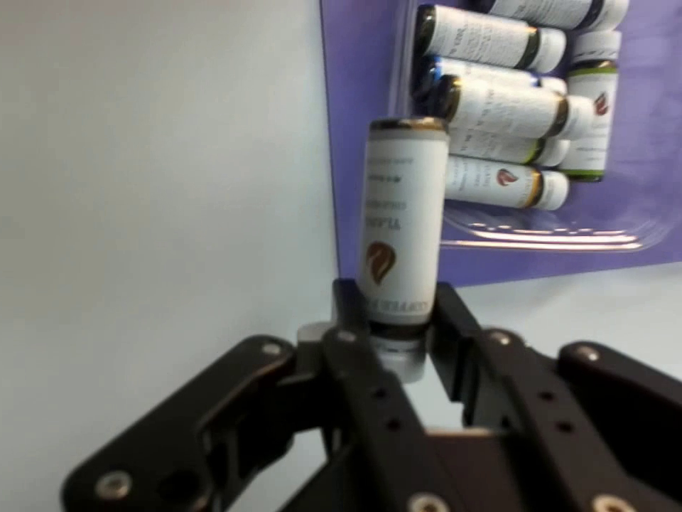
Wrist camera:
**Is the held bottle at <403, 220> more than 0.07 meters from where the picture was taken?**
yes

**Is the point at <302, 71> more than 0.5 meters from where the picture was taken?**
no

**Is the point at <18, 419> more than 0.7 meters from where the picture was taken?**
no

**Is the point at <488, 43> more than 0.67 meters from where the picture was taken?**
no

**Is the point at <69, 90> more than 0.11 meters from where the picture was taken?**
yes

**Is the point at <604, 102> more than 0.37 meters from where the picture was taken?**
no

